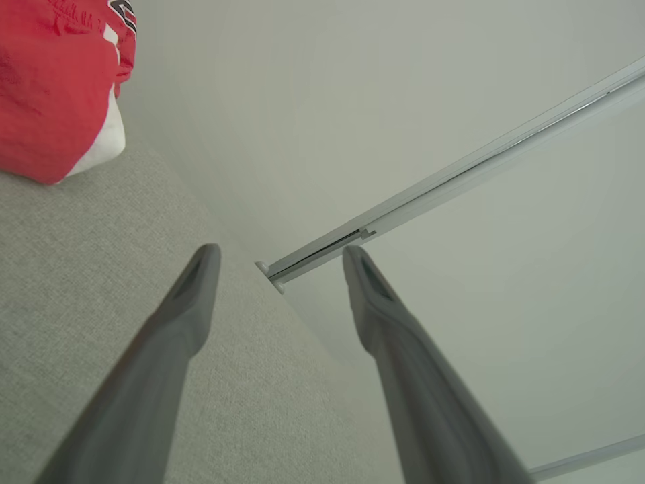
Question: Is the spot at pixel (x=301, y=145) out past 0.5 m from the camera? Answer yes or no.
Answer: yes

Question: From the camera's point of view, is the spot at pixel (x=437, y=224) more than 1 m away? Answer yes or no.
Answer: no

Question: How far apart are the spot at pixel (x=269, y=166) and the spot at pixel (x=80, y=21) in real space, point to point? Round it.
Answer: Between the spot at pixel (x=269, y=166) and the spot at pixel (x=80, y=21), the distance is 0.47 m.

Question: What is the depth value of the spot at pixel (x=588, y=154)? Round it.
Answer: From the look of it, the spot at pixel (x=588, y=154) is 0.68 m from the camera.

